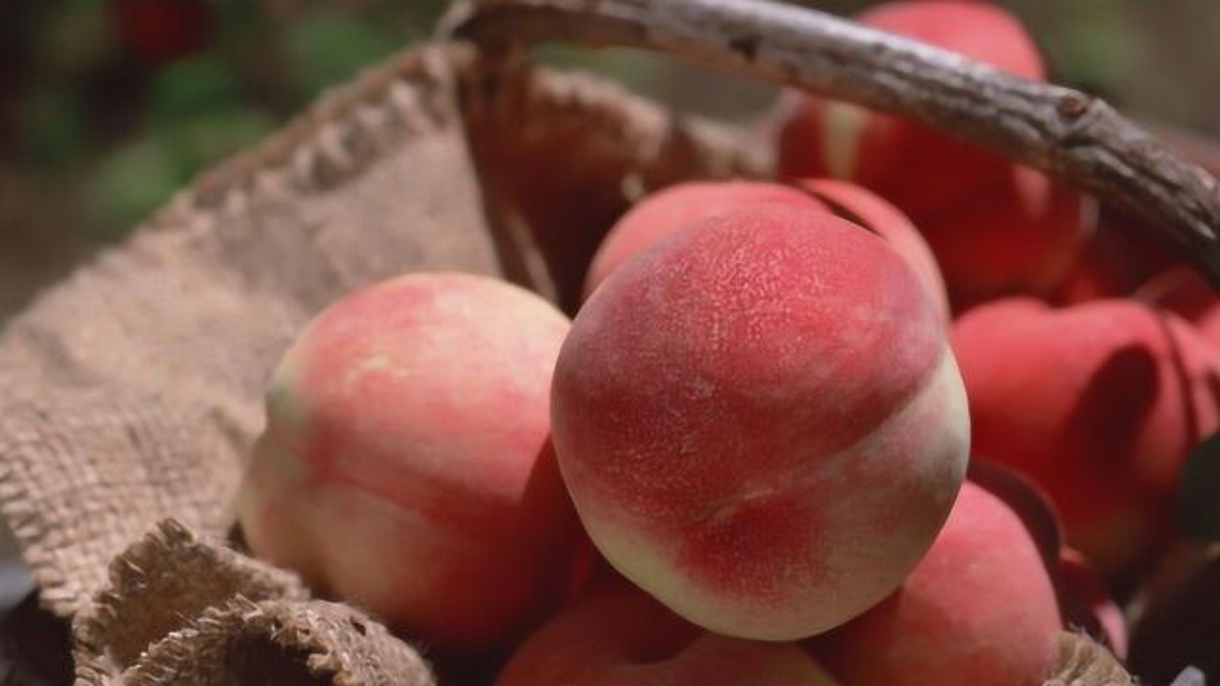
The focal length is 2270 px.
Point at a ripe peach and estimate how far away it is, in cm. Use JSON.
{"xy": [761, 422], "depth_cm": 39.1}
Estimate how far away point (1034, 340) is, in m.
0.48
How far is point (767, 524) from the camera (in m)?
0.39
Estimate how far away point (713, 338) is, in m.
0.39
